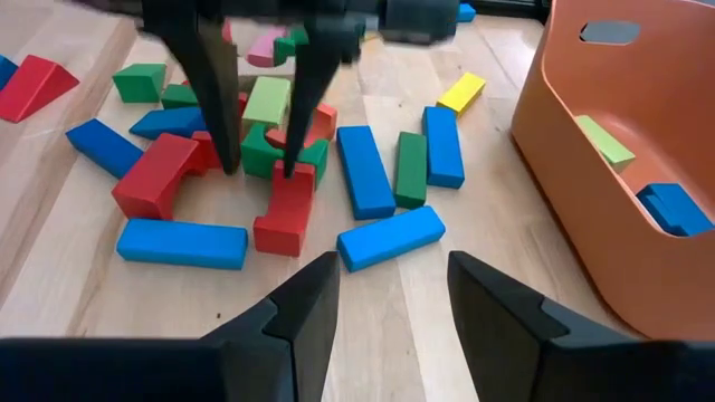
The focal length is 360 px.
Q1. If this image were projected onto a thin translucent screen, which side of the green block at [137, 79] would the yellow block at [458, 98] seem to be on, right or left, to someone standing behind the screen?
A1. left

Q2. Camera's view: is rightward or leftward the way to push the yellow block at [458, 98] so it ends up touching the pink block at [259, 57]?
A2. leftward

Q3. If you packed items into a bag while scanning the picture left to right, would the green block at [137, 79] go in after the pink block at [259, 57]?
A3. no

